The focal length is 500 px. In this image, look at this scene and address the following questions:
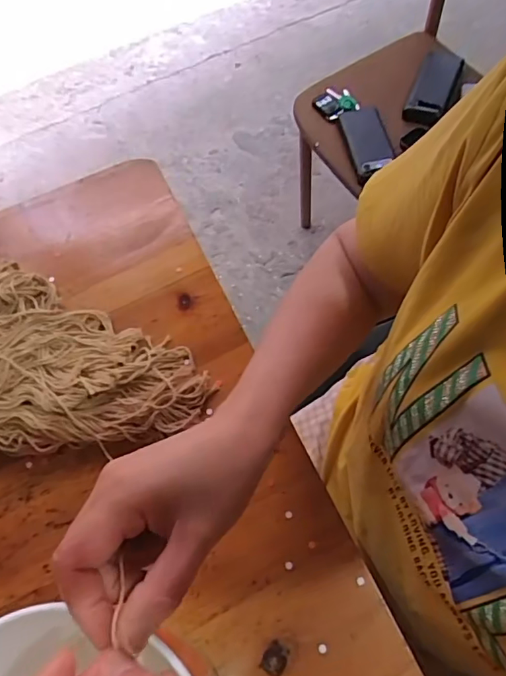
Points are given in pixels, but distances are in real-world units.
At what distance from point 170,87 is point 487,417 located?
157.3 cm

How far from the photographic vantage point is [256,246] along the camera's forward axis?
129.6 cm

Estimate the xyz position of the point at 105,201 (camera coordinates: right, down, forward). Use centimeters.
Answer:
(-15.3, -14.2, 52.3)

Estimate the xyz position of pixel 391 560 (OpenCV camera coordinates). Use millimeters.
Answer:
(103, 166, 377)

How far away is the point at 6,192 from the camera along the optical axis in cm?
142.7

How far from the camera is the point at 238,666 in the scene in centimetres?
34.6

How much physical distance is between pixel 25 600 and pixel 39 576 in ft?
0.059

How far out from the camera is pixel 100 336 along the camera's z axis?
443 millimetres

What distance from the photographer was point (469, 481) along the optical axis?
0.917 feet

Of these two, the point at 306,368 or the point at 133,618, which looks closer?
the point at 133,618

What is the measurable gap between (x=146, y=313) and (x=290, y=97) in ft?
4.257

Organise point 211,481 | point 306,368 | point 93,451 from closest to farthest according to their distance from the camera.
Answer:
point 211,481 → point 306,368 → point 93,451

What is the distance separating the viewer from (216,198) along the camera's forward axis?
1.369 metres

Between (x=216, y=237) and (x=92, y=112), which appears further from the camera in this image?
(x=92, y=112)

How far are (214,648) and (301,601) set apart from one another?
68 mm

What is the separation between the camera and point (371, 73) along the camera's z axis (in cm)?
97.0

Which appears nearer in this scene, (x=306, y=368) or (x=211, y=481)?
(x=211, y=481)

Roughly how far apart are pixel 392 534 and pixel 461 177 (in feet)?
0.815

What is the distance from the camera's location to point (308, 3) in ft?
5.449

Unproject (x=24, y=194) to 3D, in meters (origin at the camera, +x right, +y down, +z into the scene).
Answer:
(-0.656, -0.412, 1.445)

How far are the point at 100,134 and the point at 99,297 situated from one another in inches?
45.72

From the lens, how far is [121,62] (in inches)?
61.60

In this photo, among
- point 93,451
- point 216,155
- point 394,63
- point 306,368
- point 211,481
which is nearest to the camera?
point 211,481
